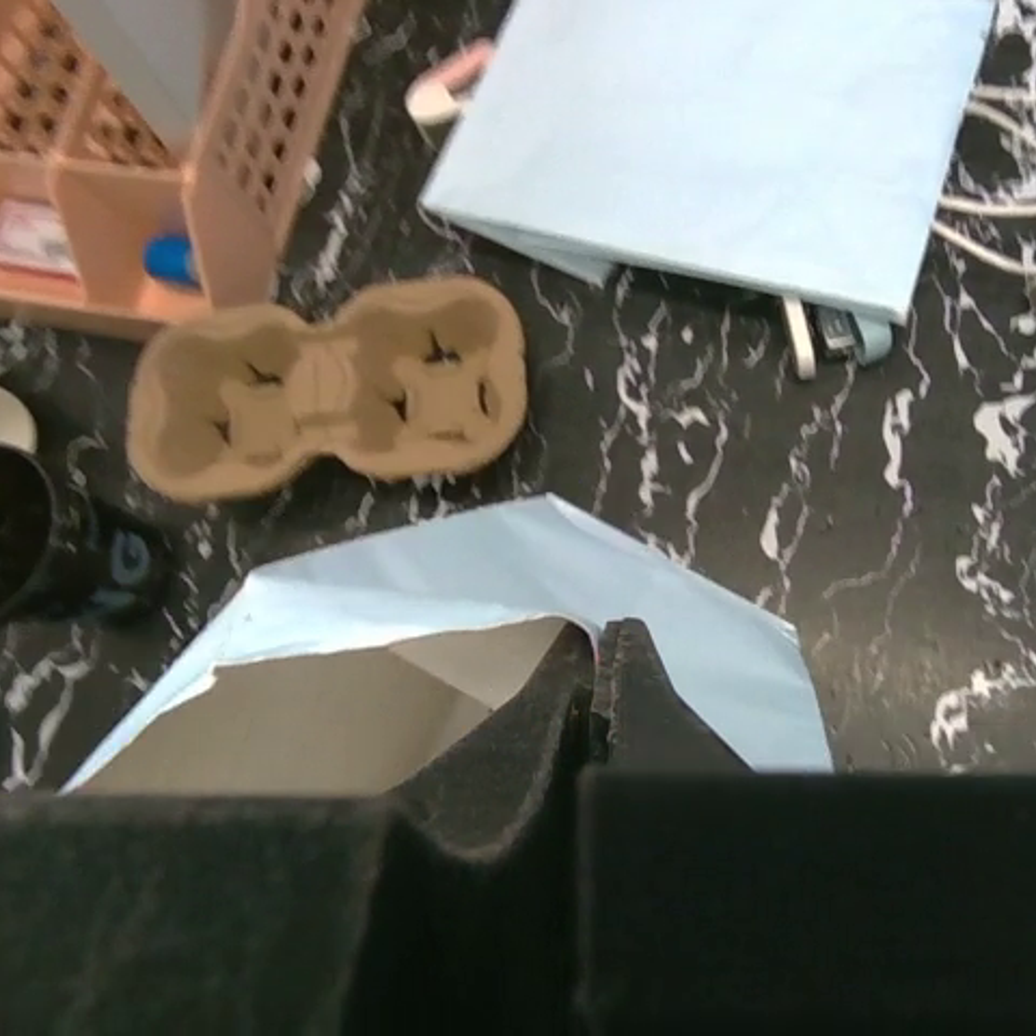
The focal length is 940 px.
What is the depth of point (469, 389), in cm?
52.1
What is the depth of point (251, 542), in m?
0.525
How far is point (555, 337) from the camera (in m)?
0.529
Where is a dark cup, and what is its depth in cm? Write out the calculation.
Pixel: (16, 549)
Endpoints: (26, 454), (33, 618)
Size in the image = √((33 − 26)² + (618 − 454)²) = 164 px
Real size ≈ 8.1 cm
Depth = focal length × real size ÷ size in the image = 940 × 8.1 ÷ 164 = 46.4 cm
